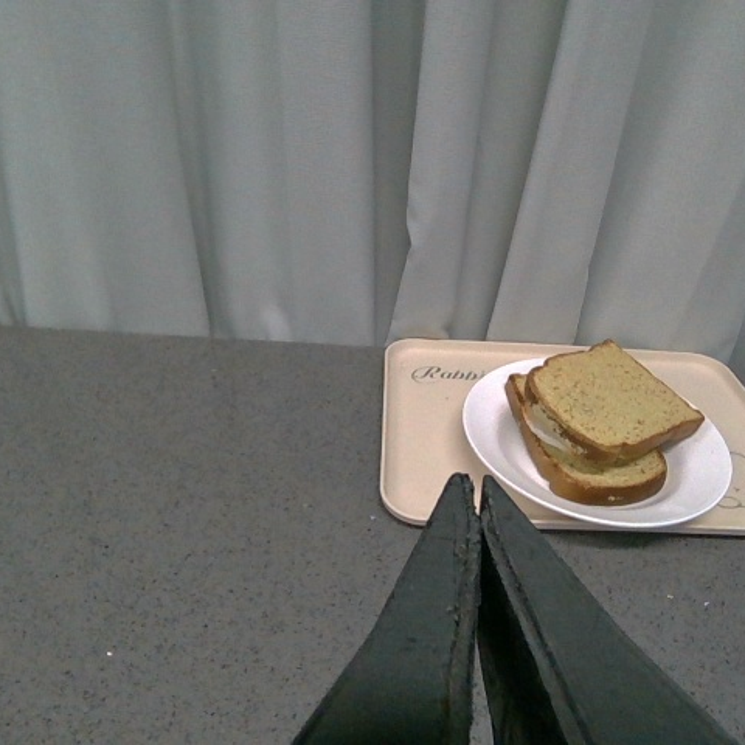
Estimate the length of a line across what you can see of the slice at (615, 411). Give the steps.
Physical size ≈ 11.3 cm
Opposite edges: (550, 358), (658, 446)
Size in pixels = sqrt((658 - 550)^2 + (446 - 358)^2) = 139 px
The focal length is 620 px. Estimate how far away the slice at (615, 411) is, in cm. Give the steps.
Distance = focal length * physical size / size in pixels = 620 * 11.3 / 139 = 50.4 cm
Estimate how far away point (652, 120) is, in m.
0.560
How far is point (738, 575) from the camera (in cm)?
45.1
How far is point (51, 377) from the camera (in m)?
0.600
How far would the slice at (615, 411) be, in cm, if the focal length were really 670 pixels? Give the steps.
Distance = focal length * physical size / size in pixels = 670 * 11.3 / 139 = 54.5 cm
